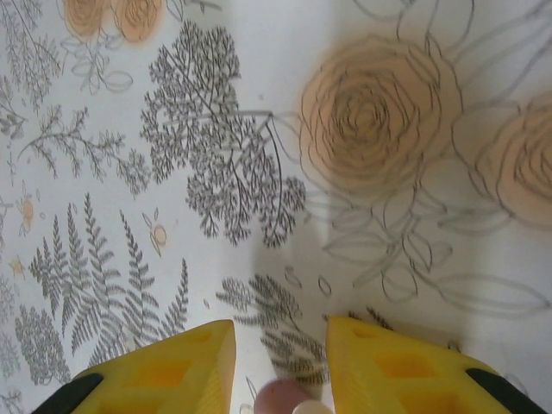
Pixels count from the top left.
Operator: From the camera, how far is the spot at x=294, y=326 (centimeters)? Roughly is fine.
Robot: 10 cm from the camera.
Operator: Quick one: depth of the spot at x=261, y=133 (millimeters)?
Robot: The depth is 103 mm.
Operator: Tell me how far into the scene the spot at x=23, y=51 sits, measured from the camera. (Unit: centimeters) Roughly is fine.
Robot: 19 cm or so.
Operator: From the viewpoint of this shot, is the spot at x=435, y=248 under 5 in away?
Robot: yes
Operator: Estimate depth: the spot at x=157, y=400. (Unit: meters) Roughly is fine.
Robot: It's roughly 0.06 m from the lens.
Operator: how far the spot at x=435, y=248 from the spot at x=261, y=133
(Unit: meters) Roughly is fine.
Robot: Close to 0.06 m.
